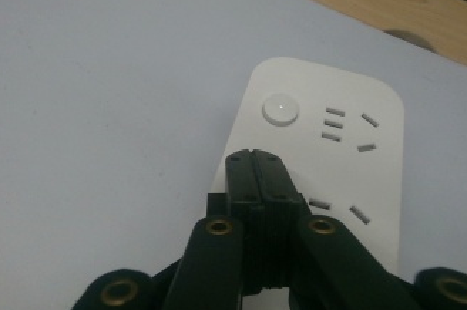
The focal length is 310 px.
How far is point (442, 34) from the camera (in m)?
0.213
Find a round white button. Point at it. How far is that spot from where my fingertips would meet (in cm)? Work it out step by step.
Where the fingertips would meet: pixel (240, 181), depth: about 11.2 cm
Round white button: pixel (281, 110), depth: about 12.1 cm
Forward = object depth - fingertip depth = 12.1 - 11.2 = 0.9 cm
Right of the fingertips: about 1.7 cm
Down from the fingertips: about -2.7 cm
Total distance = sqrt(forward^2 + right^2 + down^2) = sqrt(0.9^2 + 1.7^2 + (-2.7)^2) = 3.3 cm
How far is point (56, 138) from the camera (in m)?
0.148
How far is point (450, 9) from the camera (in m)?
0.226
